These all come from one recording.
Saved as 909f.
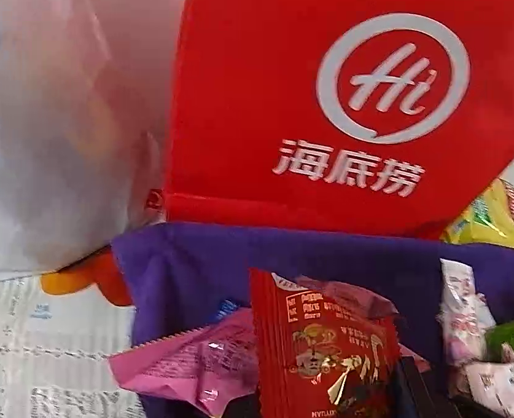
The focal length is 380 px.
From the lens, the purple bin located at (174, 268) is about 22 cm away.
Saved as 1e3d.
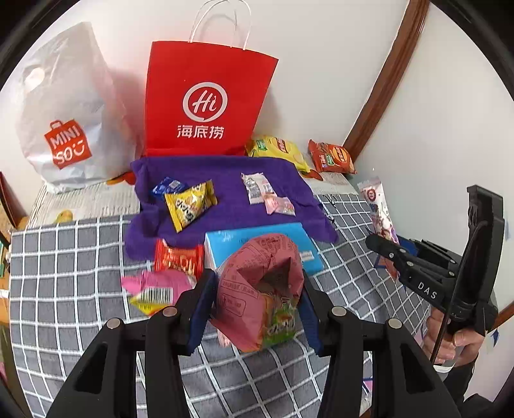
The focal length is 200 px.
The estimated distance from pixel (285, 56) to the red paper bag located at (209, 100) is 25 cm.
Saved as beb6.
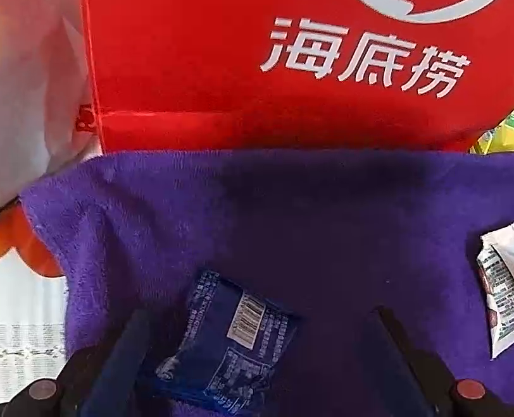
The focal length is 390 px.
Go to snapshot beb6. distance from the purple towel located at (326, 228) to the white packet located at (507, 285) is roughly 12 cm
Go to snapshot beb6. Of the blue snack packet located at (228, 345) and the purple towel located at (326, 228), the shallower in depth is the blue snack packet.
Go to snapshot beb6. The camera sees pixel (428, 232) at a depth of 21 cm.
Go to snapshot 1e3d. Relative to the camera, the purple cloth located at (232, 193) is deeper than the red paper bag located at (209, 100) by 8 cm.
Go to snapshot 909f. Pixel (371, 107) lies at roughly 20 cm from the camera.
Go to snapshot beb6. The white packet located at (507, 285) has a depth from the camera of 20 cm.
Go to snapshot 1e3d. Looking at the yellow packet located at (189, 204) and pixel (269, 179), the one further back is pixel (269, 179).
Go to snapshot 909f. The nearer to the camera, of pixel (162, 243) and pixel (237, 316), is pixel (237, 316).
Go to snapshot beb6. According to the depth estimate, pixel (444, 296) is 20 cm from the camera.
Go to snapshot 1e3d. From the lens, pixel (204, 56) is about 23 cm away.
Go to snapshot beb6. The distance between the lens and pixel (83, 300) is 13 cm.
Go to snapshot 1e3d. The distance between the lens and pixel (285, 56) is 36 cm.
